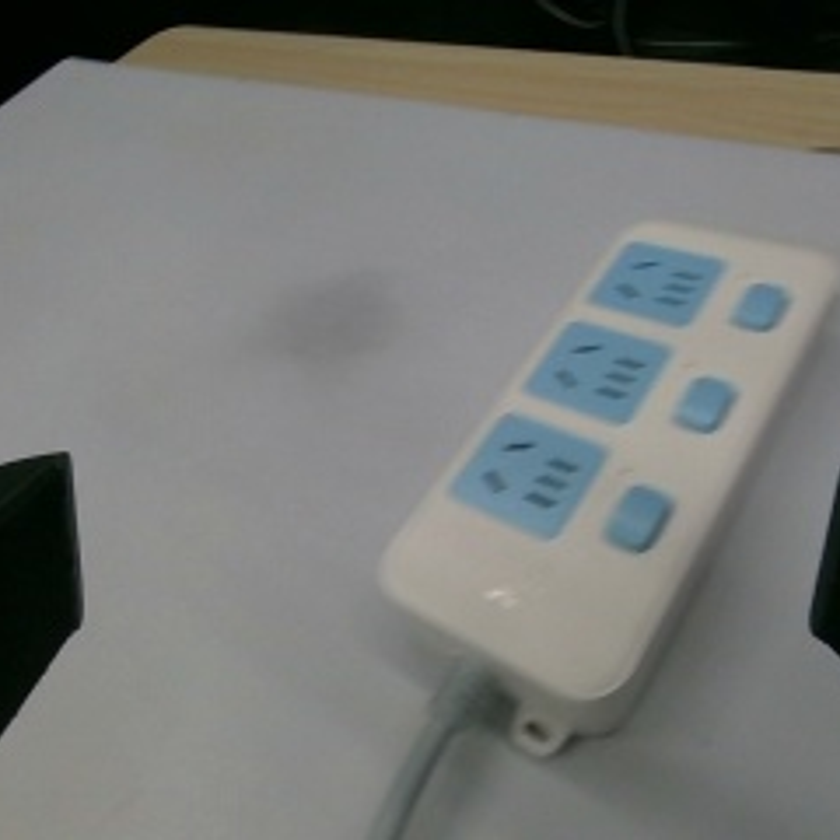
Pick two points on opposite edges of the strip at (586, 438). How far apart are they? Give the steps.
Real span ~ 7.1 cm
Endpoints: (512, 384), (712, 531)
Span in the image = sqrt((712 - 512)**2 + (531 - 384)**2) = 248 px
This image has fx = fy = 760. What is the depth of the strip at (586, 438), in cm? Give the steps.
Distance = focal length * real span / span in the image = 760 * 7.1 / 248 = 21.8 cm
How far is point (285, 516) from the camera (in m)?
0.261
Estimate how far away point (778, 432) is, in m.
0.233
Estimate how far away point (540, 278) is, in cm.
30.3
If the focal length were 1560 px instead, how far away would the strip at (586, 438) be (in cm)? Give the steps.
Distance = focal length * real span / span in the image = 1560 * 7.1 / 248 = 44.7 cm
